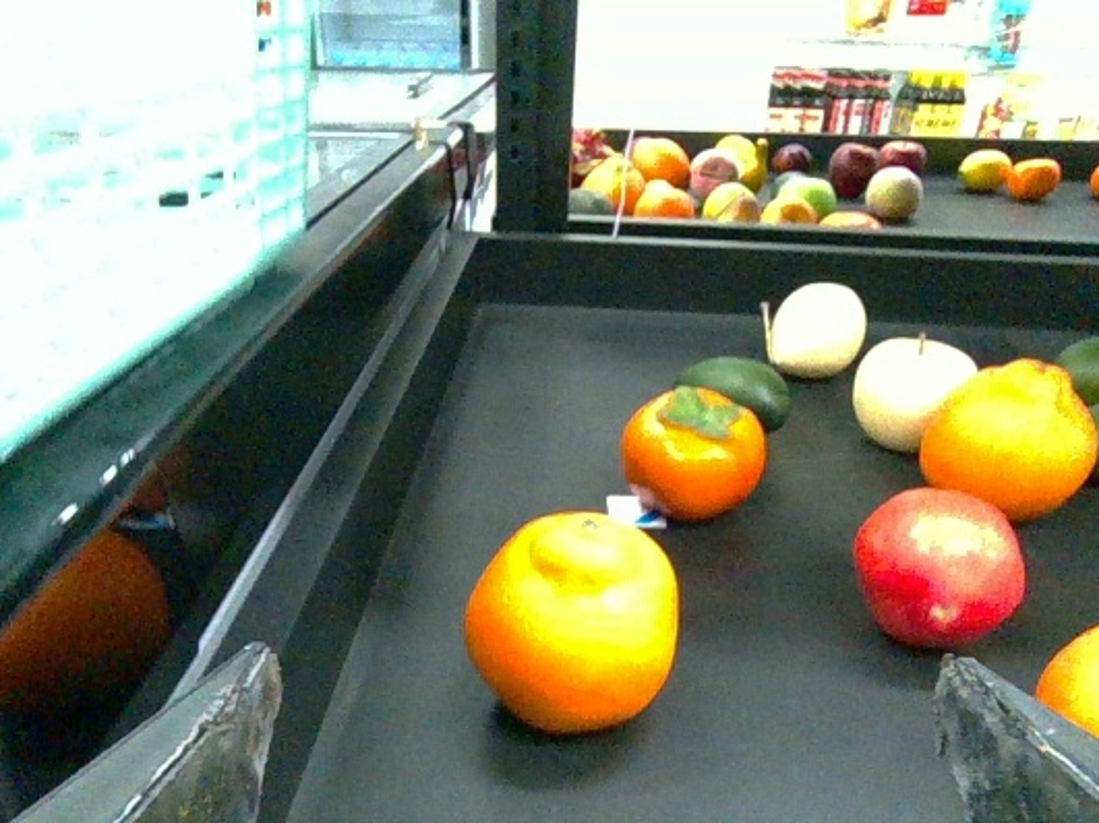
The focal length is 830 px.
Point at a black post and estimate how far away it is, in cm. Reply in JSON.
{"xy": [537, 29], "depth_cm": 79.0}
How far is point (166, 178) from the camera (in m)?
0.282
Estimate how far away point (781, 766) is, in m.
0.375
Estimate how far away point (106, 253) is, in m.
0.253
